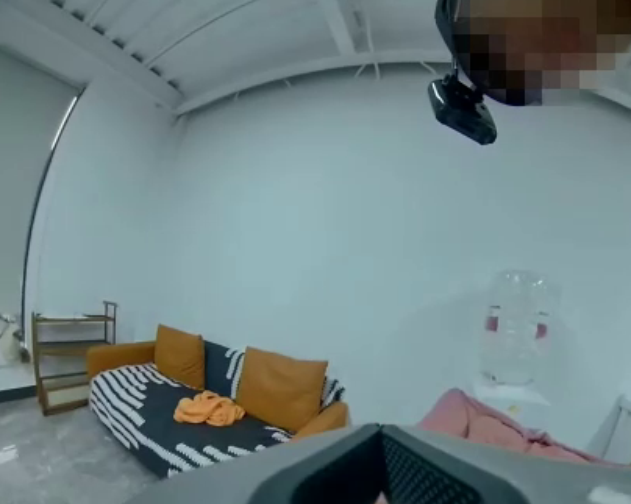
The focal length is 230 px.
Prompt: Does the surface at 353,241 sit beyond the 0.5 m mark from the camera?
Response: yes

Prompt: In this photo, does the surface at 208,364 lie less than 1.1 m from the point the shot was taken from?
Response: no

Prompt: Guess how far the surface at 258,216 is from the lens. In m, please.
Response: The depth is 1.59 m.

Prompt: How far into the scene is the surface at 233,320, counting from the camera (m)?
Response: 1.51 m.

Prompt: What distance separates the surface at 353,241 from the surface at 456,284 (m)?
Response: About 0.58 m apart.

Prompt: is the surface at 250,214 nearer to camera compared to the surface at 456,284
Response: no

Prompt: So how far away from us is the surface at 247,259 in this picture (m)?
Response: Roughly 1.55 m.

